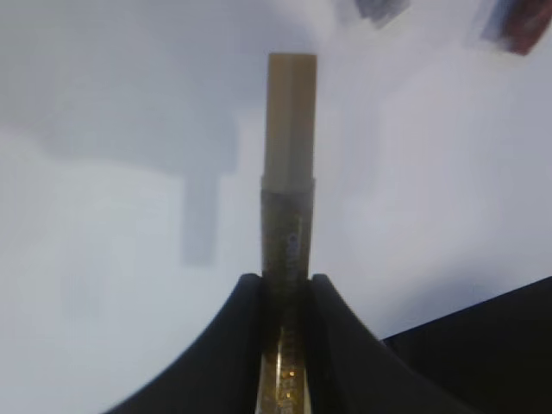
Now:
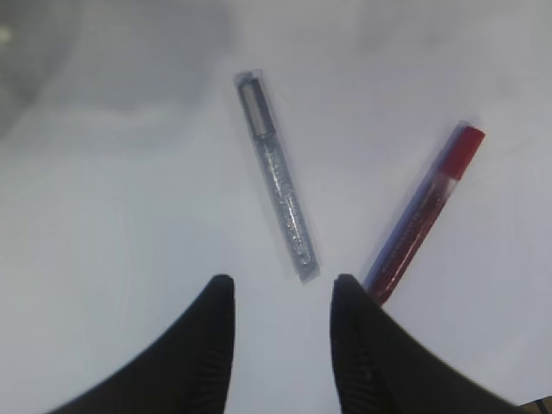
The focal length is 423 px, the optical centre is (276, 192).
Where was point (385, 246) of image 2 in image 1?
out of view
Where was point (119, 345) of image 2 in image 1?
[106, 187]
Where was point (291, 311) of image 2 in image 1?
[355, 96]
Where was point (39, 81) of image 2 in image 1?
out of view
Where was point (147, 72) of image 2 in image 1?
out of view
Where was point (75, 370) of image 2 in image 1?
[60, 230]
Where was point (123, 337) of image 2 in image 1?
[107, 175]
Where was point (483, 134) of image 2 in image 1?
out of view
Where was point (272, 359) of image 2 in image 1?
[335, 179]
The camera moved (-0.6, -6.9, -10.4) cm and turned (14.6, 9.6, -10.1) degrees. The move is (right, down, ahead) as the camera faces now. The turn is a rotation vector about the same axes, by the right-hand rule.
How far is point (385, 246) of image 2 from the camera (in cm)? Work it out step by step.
In image 1: out of view, so can't triangulate
Depth by eye ≈ 28.0 cm
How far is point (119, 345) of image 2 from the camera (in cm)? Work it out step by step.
In image 1: (106, 187)
Lens distortion: small
Without the rotation = (106, 187) rotated by (-14.6, -9.6, 10.1) degrees = (6, 261)
Parallax in x = 6 - 119 = -113 px
Pixels from centre = 6 - 276 = -270 px
Depth = (focal length · move right - pixels from centre · move ahead) / parallax = (423 · (-0.6) - (-270) · (-10.4)) / (-113) = (-253.8 - 2808) / (-113) = -3061.8 / (-113) = 27.1 cm
